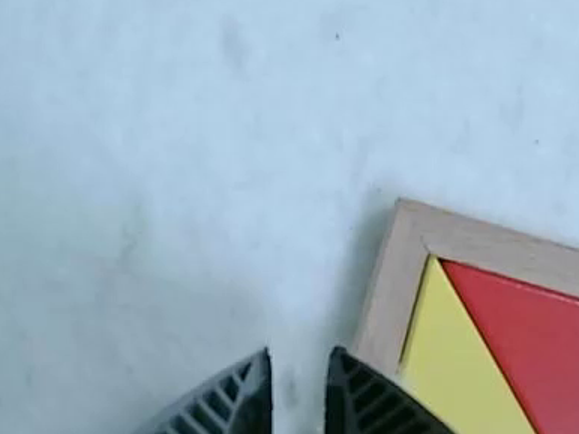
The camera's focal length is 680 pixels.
1. How far from the camera would you say point (564, 213) is, in inches?
5.8 inches
2. Estimate how far from the lens point (71, 331) is. I need it in inches.
5.6 inches
3. How far into the scene is point (308, 281), counting from the camera, in inches?
5.7 inches
4. How far from the camera would you say point (68, 356) is, in inches?
5.6 inches
5. What depth would a depth sensor at the camera report for point (447, 17), in inches?
6.0 inches
